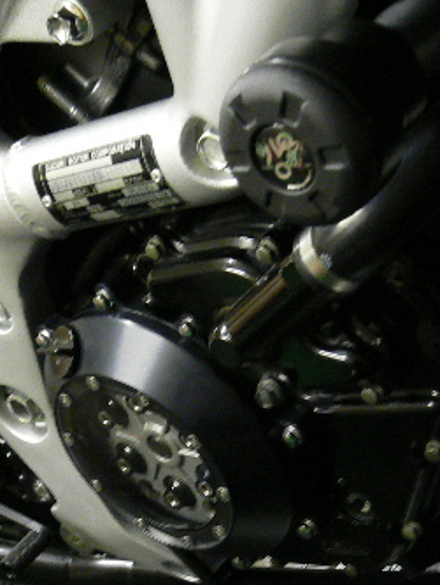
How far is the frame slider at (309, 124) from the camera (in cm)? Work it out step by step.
Edges: (222, 104), (424, 104)
Real size ~ 6.8 cm
Size in the image = 424 - 222 = 202 px
Focal length ~ 1130 px
Distance = focal length * real size / size in the image = 1130 * 6.8 / 202 = 38.0 cm
